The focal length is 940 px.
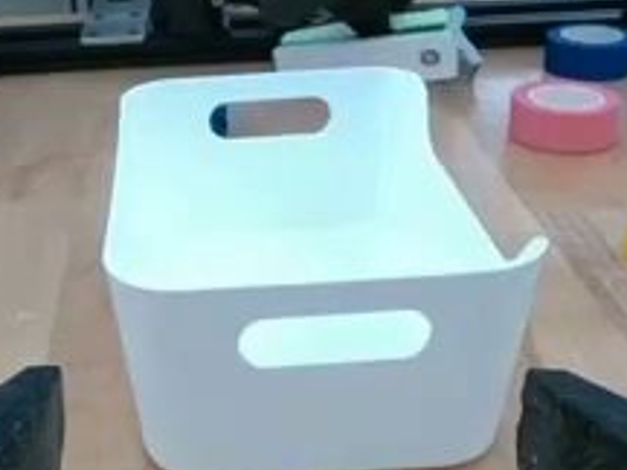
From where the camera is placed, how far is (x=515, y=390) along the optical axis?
370 mm

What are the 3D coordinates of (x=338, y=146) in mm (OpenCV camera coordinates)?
(10, -43, 461)

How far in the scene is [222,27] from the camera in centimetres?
74.9

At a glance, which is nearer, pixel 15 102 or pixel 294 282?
pixel 294 282

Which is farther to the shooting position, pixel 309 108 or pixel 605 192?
pixel 605 192

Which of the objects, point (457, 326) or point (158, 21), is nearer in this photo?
point (457, 326)

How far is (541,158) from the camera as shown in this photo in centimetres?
56.7

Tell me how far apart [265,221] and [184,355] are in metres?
0.195

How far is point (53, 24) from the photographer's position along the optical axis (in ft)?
2.511

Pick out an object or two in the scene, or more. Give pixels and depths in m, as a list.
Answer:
- white bin (309, 282): 0.276 m

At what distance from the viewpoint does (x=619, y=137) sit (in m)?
0.589

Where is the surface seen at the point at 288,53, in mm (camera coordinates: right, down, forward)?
(-19, -127, 660)

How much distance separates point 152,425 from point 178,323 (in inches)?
2.07

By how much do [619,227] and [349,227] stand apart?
13.3cm

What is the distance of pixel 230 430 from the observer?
308mm

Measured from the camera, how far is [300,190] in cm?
47.1

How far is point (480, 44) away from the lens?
757mm

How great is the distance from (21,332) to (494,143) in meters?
0.315
